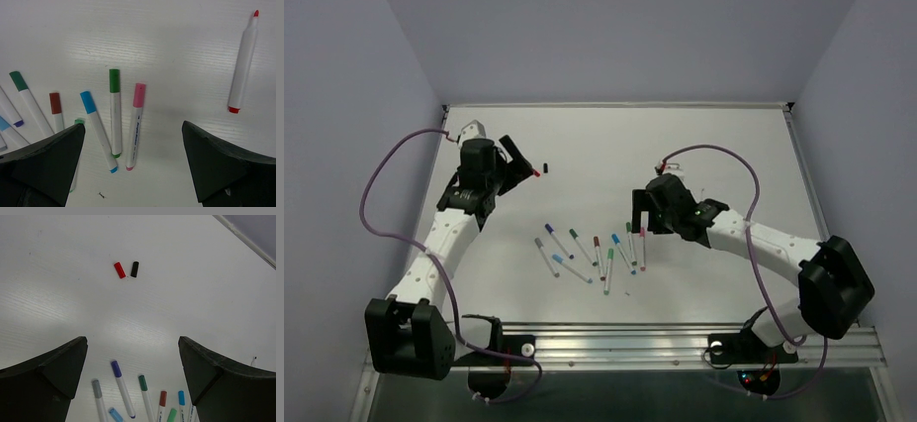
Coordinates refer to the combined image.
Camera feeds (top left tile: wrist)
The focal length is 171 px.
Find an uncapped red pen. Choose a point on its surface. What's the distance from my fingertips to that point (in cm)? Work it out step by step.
Where the fingertips would meet: at (132, 126), depth ≈ 14.9 cm
Uncapped red pen: at (242, 64), depth ≈ 19.7 cm
Ahead = object depth - fingertip depth = 19.7 - 14.9 = 4.8 cm
Right of the fingertips ≈ 12.6 cm
Down from the fingertips ≈ -6.6 cm
Distance = √(ahead² + right² + down²) = √(4.8² + 12.6² + (-6.6)²) = 15.0 cm
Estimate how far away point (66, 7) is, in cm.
22.2
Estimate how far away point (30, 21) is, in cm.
23.4
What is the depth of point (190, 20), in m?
0.199
